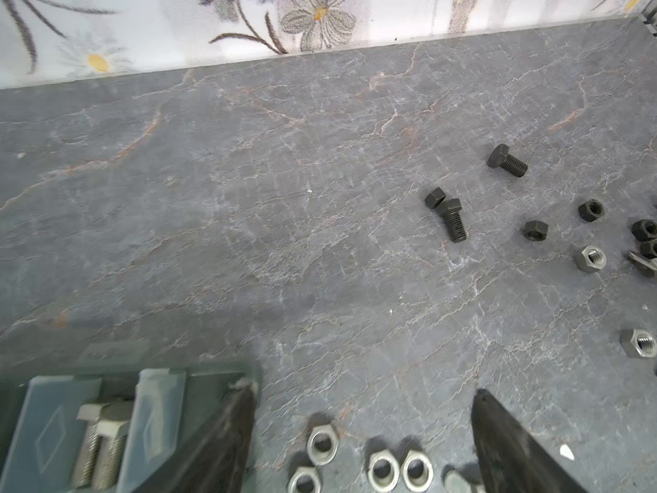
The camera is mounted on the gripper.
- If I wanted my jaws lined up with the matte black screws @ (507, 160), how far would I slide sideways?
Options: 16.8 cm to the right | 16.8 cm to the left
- 16.8 cm to the right
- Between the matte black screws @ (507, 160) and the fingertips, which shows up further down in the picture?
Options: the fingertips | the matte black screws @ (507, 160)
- the fingertips
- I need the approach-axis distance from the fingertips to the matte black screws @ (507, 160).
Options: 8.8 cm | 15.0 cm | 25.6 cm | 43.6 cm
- 25.6 cm
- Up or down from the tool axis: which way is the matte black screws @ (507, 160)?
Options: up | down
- up
